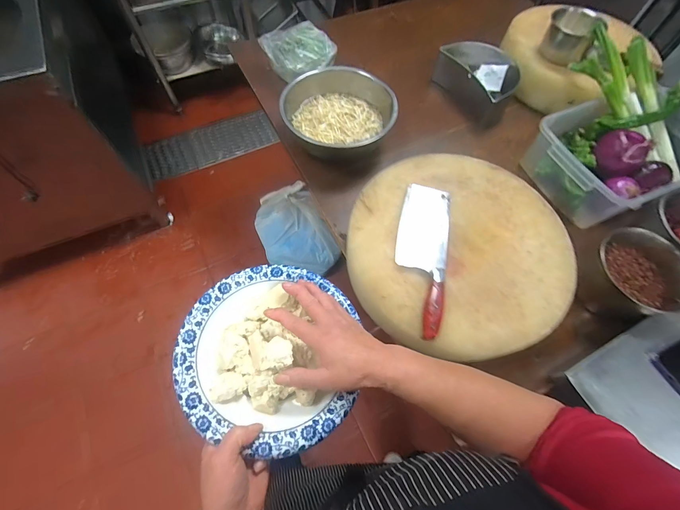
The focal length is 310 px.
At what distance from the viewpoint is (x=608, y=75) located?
69.9cm

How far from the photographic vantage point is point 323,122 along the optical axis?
75.1cm

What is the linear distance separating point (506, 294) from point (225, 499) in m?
0.48

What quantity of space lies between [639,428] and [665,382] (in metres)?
0.09

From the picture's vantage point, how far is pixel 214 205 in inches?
58.59

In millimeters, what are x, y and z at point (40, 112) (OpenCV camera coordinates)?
(-1011, -482, 1040)

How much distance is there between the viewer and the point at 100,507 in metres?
0.98

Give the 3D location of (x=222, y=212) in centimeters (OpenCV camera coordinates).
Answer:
(-56.1, -20.4, 147.0)

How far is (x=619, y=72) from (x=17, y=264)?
2133 mm

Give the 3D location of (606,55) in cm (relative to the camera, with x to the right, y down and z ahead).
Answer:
(60.1, -45.1, 69.3)

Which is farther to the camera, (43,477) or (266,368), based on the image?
(43,477)

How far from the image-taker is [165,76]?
1.63m

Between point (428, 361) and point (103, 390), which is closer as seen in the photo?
point (428, 361)

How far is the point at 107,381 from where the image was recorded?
1166 mm

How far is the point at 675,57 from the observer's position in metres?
1.30

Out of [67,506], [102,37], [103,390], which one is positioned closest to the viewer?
[67,506]

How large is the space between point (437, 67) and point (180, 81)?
4.810 feet

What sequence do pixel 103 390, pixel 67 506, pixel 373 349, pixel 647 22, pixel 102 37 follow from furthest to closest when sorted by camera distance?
pixel 102 37
pixel 647 22
pixel 103 390
pixel 67 506
pixel 373 349

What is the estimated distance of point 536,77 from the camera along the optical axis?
2.890ft

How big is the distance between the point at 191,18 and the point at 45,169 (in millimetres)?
1071

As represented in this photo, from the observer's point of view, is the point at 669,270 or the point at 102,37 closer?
the point at 669,270

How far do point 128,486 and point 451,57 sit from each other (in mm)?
1670

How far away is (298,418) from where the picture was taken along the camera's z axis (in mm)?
340
